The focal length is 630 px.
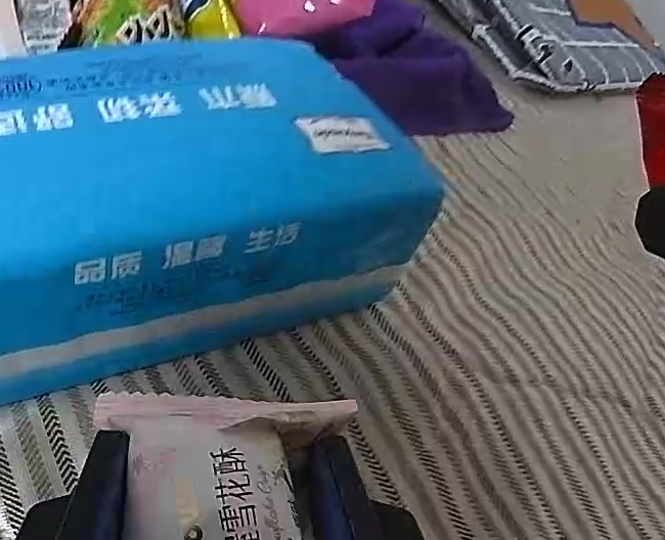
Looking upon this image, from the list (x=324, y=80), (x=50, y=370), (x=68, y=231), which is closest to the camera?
(x=68, y=231)

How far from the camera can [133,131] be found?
144mm

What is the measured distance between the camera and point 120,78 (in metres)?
0.158

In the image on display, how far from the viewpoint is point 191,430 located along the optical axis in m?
0.109

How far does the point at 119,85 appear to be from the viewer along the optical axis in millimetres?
155

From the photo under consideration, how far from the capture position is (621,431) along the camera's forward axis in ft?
0.696

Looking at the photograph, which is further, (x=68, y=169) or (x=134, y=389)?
(x=134, y=389)

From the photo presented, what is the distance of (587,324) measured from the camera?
0.244 meters

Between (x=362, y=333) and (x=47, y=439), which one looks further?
(x=362, y=333)

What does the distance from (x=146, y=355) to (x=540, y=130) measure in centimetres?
28.2

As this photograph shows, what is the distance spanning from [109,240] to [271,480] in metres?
0.059

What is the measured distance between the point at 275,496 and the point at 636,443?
16.7cm

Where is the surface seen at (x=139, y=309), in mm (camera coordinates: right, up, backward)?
(-45, -9, -143)

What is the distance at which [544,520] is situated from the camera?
0.576 ft

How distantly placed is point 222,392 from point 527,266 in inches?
5.82

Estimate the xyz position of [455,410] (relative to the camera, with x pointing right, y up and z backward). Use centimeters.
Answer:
(3.9, -4.3, -19.2)

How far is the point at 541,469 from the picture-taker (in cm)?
18.8

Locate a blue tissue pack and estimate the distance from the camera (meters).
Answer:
(126, 209), 0.129 meters
